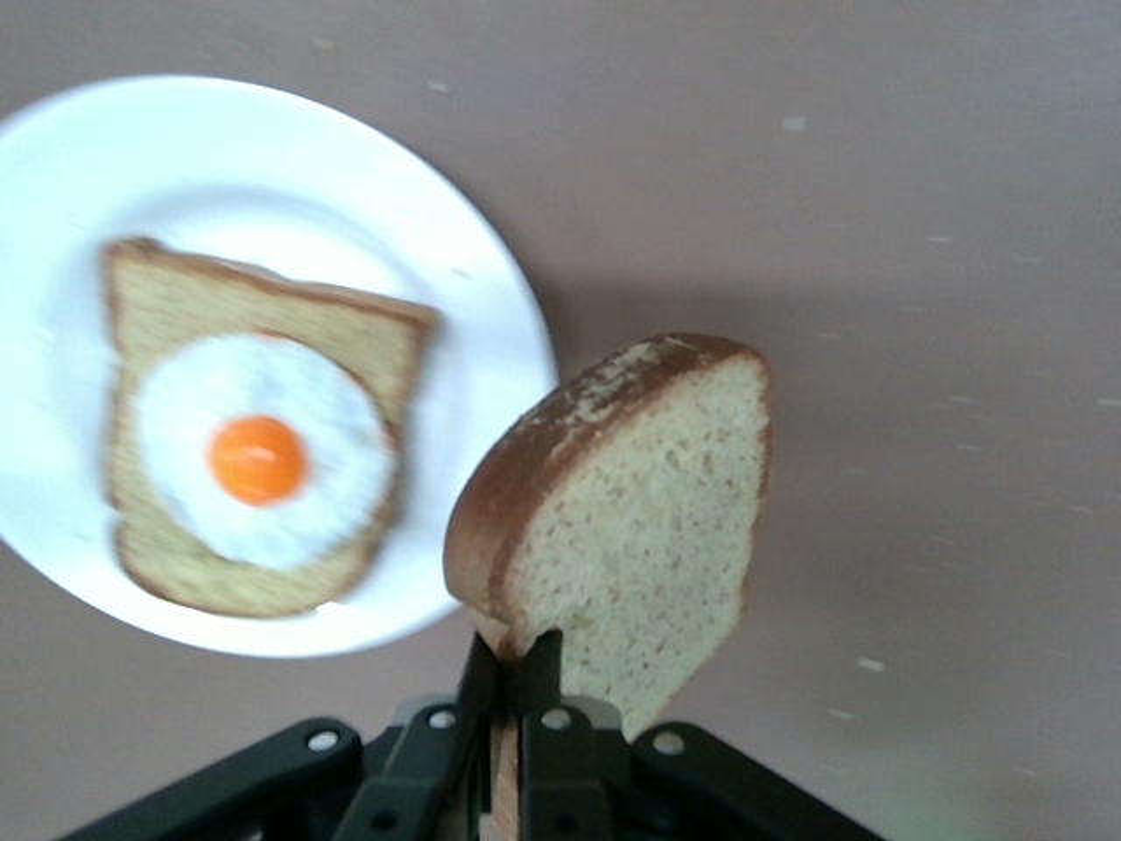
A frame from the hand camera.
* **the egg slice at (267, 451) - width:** 8.9 cm
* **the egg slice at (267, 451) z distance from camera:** 24.5 cm
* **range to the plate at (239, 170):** 22.6 cm
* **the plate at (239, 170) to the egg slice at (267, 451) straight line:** 9.7 cm
